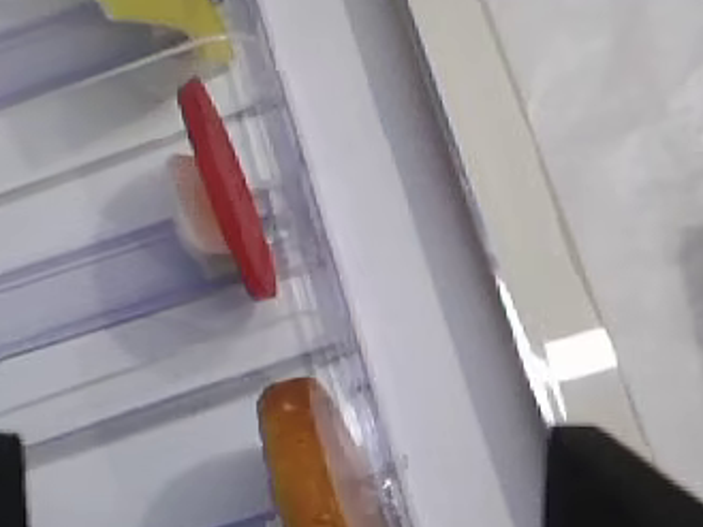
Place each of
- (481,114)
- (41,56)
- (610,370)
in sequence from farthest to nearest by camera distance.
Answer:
1. (41,56)
2. (481,114)
3. (610,370)

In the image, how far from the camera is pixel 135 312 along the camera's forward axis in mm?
417

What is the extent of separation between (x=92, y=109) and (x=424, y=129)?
14.2cm

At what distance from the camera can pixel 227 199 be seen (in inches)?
14.08

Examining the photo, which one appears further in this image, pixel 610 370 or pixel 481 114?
pixel 481 114

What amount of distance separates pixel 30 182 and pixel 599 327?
23.8 centimetres

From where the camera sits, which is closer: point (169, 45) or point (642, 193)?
point (642, 193)

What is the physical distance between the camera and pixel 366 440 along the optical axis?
1.282 feet

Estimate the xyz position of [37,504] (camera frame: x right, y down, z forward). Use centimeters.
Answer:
(-12.2, 9.4, 40.2)

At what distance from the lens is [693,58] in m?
0.41

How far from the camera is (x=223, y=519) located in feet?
1.28

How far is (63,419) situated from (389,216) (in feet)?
0.50

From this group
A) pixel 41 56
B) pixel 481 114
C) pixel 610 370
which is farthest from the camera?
pixel 41 56

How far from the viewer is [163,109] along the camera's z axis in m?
0.44

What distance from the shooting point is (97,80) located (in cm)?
44.5

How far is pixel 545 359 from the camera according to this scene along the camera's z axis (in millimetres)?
389

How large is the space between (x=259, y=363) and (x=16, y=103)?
16.1 centimetres

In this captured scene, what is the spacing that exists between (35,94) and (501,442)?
9.62 inches

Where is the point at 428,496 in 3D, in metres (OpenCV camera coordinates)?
(0.028, 0.085, 0.385)

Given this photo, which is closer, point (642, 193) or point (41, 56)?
point (642, 193)

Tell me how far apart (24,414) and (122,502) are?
0.06 m

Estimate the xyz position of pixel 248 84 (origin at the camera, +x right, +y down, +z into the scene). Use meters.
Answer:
(-0.043, -0.075, 0.435)

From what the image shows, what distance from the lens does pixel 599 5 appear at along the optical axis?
42.1 centimetres
